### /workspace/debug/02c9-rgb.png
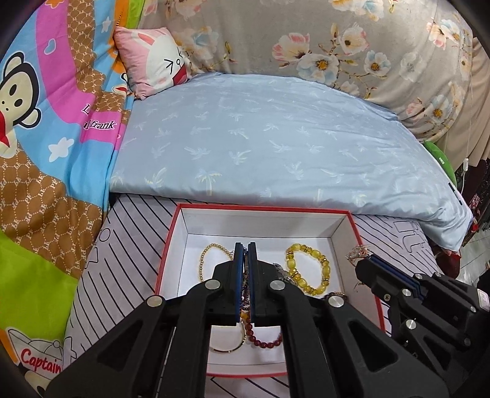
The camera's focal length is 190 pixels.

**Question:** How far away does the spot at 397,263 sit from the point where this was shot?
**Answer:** 23.7 cm

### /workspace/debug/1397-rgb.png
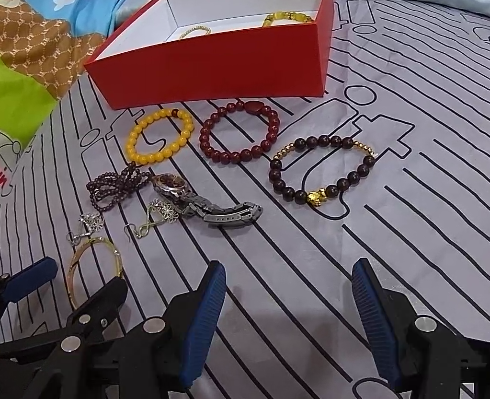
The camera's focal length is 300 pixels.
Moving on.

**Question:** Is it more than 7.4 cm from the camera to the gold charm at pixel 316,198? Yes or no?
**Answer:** yes

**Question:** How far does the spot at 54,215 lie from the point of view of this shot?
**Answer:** 24.2 cm

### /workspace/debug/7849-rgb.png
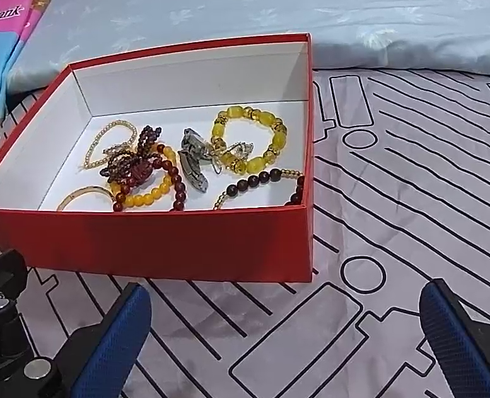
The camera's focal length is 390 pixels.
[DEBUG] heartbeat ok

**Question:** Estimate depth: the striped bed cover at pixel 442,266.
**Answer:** 20.7 cm

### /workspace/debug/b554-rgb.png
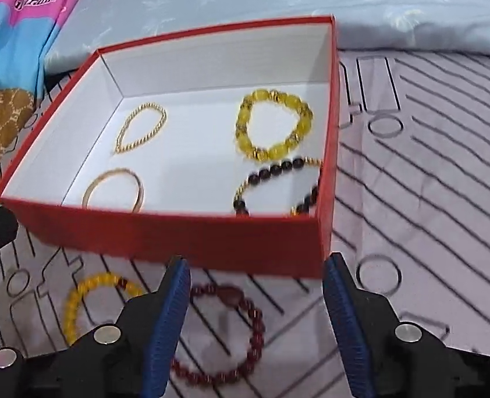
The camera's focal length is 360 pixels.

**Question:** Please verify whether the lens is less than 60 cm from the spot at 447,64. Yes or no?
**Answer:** yes

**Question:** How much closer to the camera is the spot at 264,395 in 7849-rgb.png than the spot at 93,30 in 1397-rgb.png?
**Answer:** 25.1 cm

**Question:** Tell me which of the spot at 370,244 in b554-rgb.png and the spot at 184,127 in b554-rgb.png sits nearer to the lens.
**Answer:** the spot at 370,244 in b554-rgb.png

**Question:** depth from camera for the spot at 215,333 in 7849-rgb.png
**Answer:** 20.8 cm

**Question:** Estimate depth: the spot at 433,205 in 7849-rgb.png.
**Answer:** 23.6 cm

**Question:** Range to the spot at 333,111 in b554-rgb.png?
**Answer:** 18.6 cm

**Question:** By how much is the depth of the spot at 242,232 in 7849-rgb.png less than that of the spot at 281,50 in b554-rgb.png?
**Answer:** 9.3 cm

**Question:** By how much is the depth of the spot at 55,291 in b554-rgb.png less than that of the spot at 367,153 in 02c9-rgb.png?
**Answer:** 18.9 cm

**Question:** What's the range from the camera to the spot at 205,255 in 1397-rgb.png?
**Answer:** 18.1 cm

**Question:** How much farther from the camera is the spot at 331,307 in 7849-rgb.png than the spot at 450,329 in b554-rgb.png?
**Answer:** 4.5 cm

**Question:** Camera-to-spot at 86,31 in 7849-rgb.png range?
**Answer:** 45.5 cm

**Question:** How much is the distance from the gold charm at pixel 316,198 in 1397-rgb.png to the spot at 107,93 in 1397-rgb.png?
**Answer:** 24.1 cm

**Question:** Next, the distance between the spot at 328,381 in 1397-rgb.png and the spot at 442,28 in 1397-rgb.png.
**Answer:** 35.7 cm

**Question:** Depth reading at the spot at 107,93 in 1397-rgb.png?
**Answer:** 27.5 cm

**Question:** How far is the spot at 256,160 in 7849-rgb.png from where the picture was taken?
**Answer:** 28.2 cm

